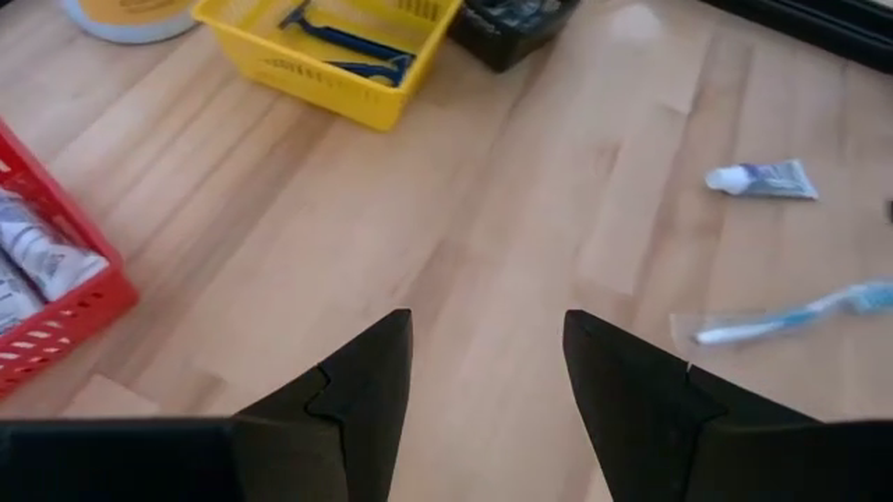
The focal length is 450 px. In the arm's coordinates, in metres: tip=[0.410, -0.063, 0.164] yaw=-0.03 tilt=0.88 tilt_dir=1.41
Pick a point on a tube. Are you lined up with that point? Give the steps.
Tube: at (762, 177)
Going straight down, the gripper lands at: (423, 433)
Error right in the picture: about 0.248 m
Error up in the picture: about 0.182 m
Picture right, in the arm's axes = (cos(yaw), sin(yaw)) = (cos(-0.03), sin(-0.03)) = (1.000, -0.030)
Picture up, in the arm's axes = (-sin(yaw), cos(yaw)) = (0.030, 1.000)
Move = error right * picture right + error up * picture up = 0.248 * (1.000, -0.030) + 0.182 * (0.030, 1.000) = (0.253, 0.175) m
Target = tip + move = (0.410, -0.063) + (0.253, 0.175) = (0.663, 0.112) m
Distance to move = sqrt(0.253^2 + 0.175^2) = 0.308 m
Lined up (within 0.02 m)? 0.308 >= 0.02, so no
